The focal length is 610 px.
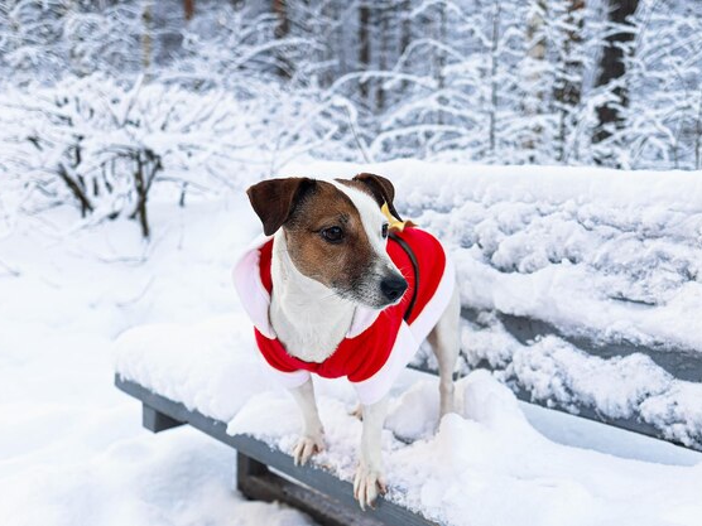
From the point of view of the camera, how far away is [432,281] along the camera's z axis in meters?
2.13

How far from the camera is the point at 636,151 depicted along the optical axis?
456 centimetres

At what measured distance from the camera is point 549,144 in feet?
16.4

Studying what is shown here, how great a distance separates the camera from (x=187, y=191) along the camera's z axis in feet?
21.0

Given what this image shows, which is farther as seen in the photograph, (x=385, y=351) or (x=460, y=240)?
(x=460, y=240)

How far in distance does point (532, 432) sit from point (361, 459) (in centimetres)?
55

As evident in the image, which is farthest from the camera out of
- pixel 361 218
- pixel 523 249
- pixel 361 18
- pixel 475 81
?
pixel 361 18

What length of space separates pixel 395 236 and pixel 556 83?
341 centimetres

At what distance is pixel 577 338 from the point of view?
2.02 meters

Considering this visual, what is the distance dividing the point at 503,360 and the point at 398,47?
45.0ft

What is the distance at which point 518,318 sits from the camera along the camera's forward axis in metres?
2.21

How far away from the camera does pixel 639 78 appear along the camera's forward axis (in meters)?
4.80

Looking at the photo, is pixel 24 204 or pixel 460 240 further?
pixel 24 204

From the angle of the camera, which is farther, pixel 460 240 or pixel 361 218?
pixel 460 240

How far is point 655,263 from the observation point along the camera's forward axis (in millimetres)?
1823

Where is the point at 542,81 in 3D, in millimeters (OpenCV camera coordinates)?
(1581, -1502, 4983)

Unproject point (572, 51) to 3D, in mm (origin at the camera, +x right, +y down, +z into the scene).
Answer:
(1765, -1690, 4800)

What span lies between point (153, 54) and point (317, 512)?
44.5 ft

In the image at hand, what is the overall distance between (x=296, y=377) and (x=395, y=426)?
1.36 ft

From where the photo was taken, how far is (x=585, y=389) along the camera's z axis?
6.52ft

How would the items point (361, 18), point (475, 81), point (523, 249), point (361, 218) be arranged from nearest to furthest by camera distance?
point (361, 218) < point (523, 249) < point (475, 81) < point (361, 18)

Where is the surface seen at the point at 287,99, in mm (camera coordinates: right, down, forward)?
(-794, -2047, 7583)

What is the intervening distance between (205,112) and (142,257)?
1553mm
